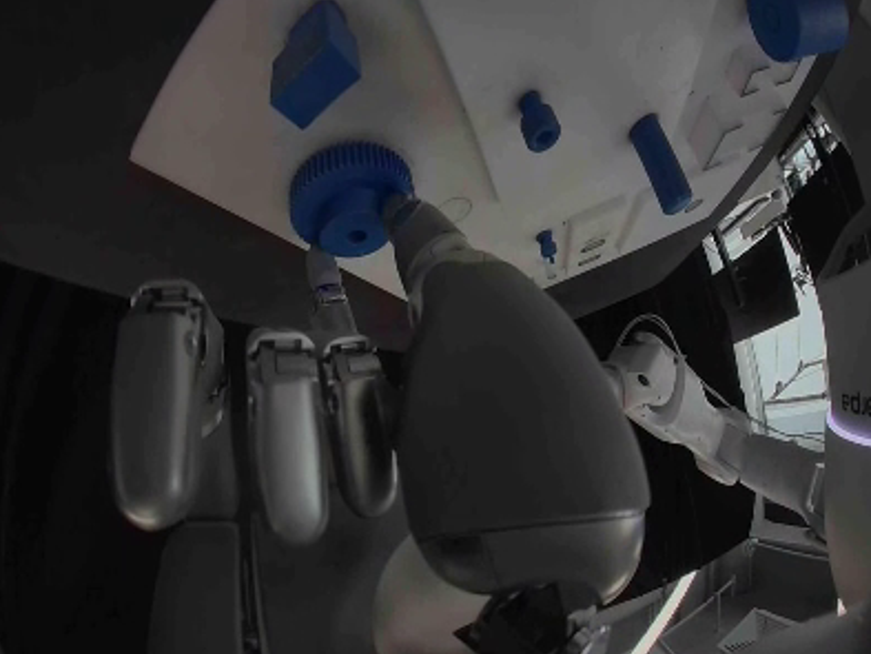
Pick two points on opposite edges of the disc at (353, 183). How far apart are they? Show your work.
Physical size ≈ 4.6 cm
Edges: (320, 246), (375, 143)
Apparent size = √((375 - 320)² + (246 - 143)²) = 117 px
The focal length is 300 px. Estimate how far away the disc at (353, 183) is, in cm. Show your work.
Distance from the camera = focal length · physical size / apparent size = 300 · 4.6 / 117 = 11.8 cm
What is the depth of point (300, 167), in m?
0.117
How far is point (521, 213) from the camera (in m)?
0.164
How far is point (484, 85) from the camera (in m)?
0.085
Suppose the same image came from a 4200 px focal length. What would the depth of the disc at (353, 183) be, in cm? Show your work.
Distance from the camera = focal length · physical size / apparent size = 4200 · 4.6 / 117 = 165.1 cm
